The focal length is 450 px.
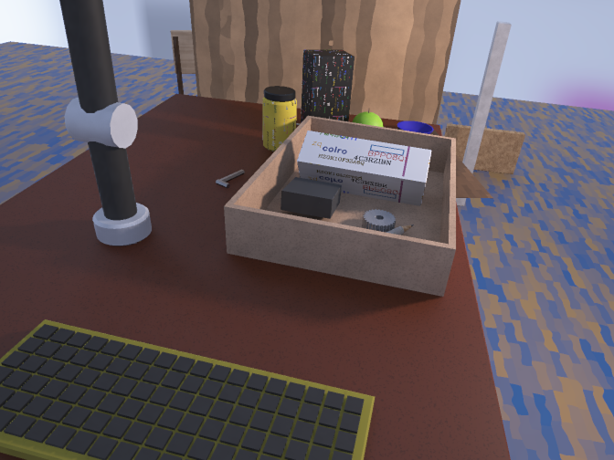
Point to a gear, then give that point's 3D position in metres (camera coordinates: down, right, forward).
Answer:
(378, 220), at (-0.015, 0.111, 0.690)

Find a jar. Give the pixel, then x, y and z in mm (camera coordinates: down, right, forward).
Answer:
[278, 115], at (-227, -56, 901)

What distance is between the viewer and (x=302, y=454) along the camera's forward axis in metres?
0.377

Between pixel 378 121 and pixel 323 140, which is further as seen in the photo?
pixel 378 121

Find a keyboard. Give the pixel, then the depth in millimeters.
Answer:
(148,405), 414 millimeters

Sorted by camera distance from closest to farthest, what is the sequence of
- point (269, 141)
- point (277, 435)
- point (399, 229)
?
point (277, 435) < point (399, 229) < point (269, 141)

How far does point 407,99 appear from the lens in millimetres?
1302

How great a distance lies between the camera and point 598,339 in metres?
1.822

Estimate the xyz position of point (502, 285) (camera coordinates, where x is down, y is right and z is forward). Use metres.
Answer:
(0.265, 0.936, 2.108)

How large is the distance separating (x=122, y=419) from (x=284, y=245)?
0.279 metres

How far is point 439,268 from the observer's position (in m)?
0.558

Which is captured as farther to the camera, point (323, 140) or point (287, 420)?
point (323, 140)

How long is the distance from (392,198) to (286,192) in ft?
0.631

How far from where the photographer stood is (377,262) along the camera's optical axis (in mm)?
578

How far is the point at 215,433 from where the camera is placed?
1.287 feet

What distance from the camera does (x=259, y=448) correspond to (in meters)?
0.381

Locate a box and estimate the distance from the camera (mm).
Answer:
(311, 197), 702 mm

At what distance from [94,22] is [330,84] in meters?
0.532

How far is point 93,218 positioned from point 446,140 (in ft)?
2.041

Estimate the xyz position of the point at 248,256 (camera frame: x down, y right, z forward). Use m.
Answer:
(0.037, -0.081, 0.633)

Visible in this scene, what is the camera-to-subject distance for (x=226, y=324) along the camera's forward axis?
525 millimetres
